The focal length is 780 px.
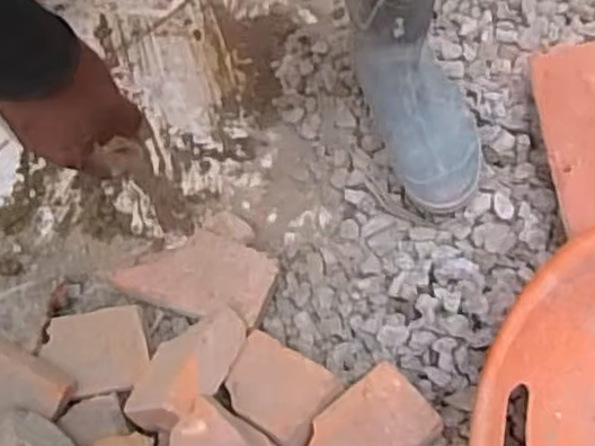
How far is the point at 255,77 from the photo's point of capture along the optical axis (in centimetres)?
96.8

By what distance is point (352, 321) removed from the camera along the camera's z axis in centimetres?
84.9

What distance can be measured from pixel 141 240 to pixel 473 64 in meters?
0.435

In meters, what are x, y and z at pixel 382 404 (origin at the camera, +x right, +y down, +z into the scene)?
(0.083, 0.176, 0.733)

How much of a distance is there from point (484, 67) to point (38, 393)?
609 mm

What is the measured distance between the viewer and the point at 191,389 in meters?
0.748

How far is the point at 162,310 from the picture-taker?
34.20 inches

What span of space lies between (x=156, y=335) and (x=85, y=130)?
387 millimetres

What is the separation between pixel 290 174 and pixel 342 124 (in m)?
0.084

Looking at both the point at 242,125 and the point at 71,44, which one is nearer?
the point at 71,44

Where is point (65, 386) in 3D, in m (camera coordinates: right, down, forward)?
(-0.238, 0.171, 0.799)

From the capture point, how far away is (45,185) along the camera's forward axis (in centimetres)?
94.9

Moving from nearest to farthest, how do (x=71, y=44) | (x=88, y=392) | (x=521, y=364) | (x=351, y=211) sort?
(x=71, y=44)
(x=521, y=364)
(x=88, y=392)
(x=351, y=211)

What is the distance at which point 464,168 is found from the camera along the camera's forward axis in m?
0.838

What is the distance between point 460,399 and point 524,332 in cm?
17.7

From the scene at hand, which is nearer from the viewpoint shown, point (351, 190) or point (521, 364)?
point (521, 364)

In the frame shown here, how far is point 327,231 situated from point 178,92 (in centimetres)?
25.1

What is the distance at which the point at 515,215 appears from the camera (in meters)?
0.828

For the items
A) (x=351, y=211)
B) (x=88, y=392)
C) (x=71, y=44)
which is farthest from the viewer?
(x=351, y=211)

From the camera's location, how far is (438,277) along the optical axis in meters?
0.832

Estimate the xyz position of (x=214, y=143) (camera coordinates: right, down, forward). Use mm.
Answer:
(-96, -91, 948)

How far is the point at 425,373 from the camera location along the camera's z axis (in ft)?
2.579

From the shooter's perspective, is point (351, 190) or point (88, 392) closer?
point (88, 392)
